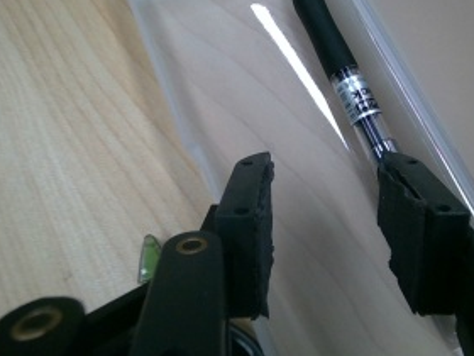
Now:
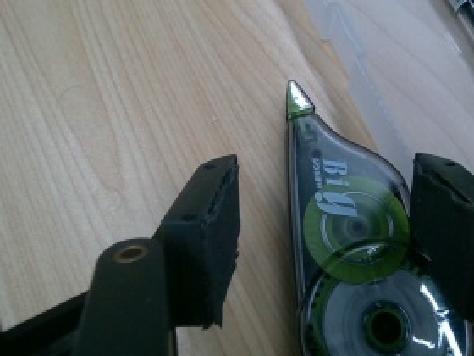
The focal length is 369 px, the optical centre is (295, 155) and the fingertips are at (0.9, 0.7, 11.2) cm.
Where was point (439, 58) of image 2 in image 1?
[331, 181]
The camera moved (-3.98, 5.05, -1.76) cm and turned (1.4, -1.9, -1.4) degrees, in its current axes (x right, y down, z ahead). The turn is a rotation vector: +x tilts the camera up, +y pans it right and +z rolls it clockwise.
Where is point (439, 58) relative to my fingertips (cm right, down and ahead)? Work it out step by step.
In image 1: (331, 181)
Lens distortion: small
With the camera's turn undone = (331, 181) rotated by (-1.4, 1.9, 1.4) degrees = (343, 191)
Shift in y = 191 - 58 = 133 px
Pixels from centre = 191 - 155 = 36 px
Depth = (focal length × move down - pixels from centre × move ahead) / shift = (369 × 5.05 - 36 × (-1.76)) / 133 = (1863.45 - (-63.36)) / 133 = 1926.81 / 133 = 14.5 cm
Right of the camera = (x - centre x) × depth / focal length = (439 - 295) × 14.5 / 369 = 5.7 cm
Down from the camera = (y - centre y) × depth / focal length = (58 - 155) × 14.5 / 369 = -3.8 cm
From the fingertips = (right, down, depth) - fingertips = (5.7, -3.8, 14.5) - (0.9, 0.7, 11.2) = (4.8, -4.5, 3.3) cm
Between the fingers? no
